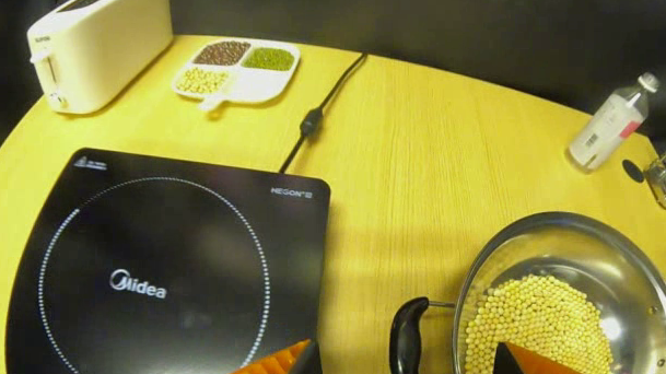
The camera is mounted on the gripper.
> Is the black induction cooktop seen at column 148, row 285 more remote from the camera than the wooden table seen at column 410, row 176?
no
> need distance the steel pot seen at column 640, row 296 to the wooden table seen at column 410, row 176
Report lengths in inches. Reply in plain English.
Straight-line distance, the steel pot seen at column 640, row 296 to the wooden table seen at column 410, row 176: 11.6 inches.
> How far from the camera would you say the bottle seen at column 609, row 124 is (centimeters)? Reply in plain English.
The bottle seen at column 609, row 124 sits 33.8 centimeters from the camera.
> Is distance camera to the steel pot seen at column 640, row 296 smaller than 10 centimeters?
no
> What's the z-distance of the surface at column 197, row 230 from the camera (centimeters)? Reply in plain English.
The surface at column 197, row 230 appears at a camera distance of 25.3 centimeters.
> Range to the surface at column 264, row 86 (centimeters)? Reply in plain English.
The depth of the surface at column 264, row 86 is 43.0 centimeters.
